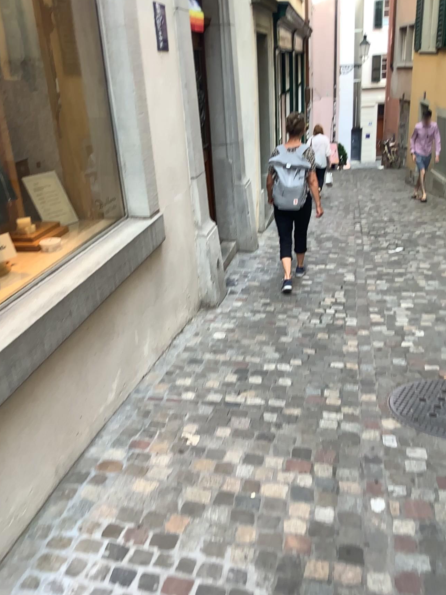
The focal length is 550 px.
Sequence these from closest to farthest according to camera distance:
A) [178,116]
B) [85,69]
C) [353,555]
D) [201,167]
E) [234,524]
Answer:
[353,555], [234,524], [85,69], [178,116], [201,167]

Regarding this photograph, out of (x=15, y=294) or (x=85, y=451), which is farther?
(x=85, y=451)

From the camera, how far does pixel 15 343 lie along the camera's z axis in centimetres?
196

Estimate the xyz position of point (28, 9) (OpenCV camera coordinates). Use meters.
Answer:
(-1.00, -1.47, 2.83)

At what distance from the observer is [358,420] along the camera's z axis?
9.06ft

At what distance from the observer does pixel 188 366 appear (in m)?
3.39

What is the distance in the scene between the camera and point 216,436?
104 inches

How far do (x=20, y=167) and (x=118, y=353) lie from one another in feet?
4.59

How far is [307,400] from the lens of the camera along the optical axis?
117 inches

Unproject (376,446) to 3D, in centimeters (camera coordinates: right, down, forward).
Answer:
(72, 69, 253)

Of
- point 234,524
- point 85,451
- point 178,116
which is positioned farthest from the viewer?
point 178,116

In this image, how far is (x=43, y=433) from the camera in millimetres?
2235

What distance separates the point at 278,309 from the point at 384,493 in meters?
2.23

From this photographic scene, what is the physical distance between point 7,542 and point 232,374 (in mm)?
1621

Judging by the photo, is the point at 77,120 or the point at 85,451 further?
the point at 77,120

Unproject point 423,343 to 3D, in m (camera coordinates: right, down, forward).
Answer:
(1.34, 0.31, 3.66)

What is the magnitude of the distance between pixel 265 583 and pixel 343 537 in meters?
0.37

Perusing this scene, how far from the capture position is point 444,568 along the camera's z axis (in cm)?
186

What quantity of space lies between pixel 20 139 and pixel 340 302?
8.73ft

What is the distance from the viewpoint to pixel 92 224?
3.28 meters

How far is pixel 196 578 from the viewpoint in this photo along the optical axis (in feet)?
5.96

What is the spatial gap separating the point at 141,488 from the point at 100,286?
964mm
